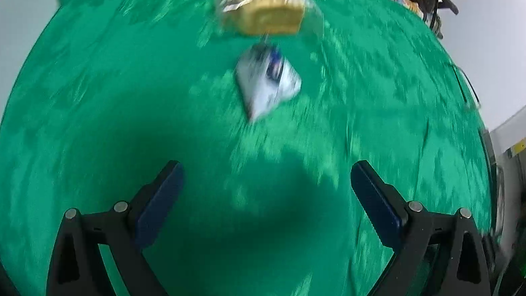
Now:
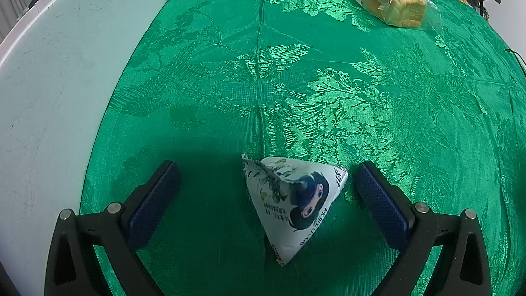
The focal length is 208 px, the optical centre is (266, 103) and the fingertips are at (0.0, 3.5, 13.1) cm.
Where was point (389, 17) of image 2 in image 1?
[238, 26]
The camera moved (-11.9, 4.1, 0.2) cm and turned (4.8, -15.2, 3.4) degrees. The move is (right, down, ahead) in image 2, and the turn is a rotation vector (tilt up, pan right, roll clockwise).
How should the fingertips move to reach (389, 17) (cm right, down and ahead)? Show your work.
In image 1: (238, 26)
Lens distortion: too large to triangulate
Depth by eye ≈ 19.4 cm
Right of the camera ≈ 14.2 cm
Down from the camera ≈ -9.9 cm
Offset = (right, down, depth) - fingertips = (14.2, -9.9, 19.4) - (0.0, 3.5, 13.1) = (14.2, -13.4, 6.3) cm
Between the fingers? no
